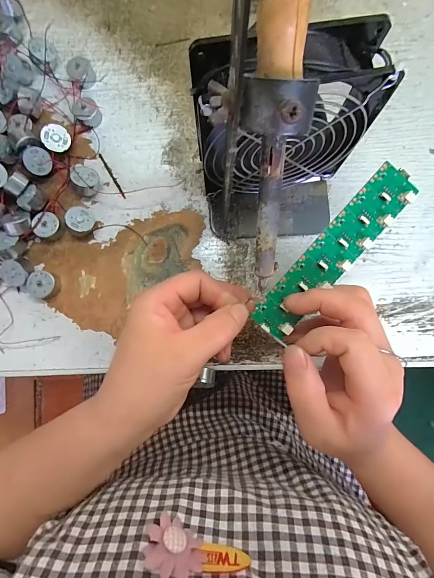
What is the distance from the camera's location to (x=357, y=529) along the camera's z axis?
20.3cm

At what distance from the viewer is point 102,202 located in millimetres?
286

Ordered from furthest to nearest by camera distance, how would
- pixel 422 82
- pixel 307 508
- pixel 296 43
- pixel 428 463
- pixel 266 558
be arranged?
pixel 422 82 → pixel 428 463 → pixel 307 508 → pixel 266 558 → pixel 296 43

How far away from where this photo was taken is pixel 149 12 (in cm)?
31.4

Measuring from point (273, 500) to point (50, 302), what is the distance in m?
0.244

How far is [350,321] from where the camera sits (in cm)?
18.7

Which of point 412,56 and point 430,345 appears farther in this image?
point 412,56

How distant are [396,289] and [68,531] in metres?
0.310

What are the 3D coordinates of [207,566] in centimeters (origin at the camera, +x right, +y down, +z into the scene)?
(-0.6, 16.1, 17.5)

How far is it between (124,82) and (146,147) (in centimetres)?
7.4

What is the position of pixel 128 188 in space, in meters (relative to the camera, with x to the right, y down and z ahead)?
(-0.084, -0.096, 0.288)

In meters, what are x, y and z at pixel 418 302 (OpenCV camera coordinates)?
(0.180, 0.012, 0.270)

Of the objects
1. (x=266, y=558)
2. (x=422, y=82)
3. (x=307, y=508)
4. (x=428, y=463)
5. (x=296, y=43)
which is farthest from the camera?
(x=422, y=82)

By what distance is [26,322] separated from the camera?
269 mm

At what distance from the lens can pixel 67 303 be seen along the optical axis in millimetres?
272

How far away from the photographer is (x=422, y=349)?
26.3 centimetres

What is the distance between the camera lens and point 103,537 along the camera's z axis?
18.8 centimetres

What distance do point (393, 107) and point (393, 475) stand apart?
33.2cm

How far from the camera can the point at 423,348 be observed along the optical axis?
0.862 ft

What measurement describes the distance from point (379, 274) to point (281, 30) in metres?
0.217

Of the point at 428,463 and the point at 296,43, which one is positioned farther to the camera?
the point at 428,463

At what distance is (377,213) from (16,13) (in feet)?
1.308
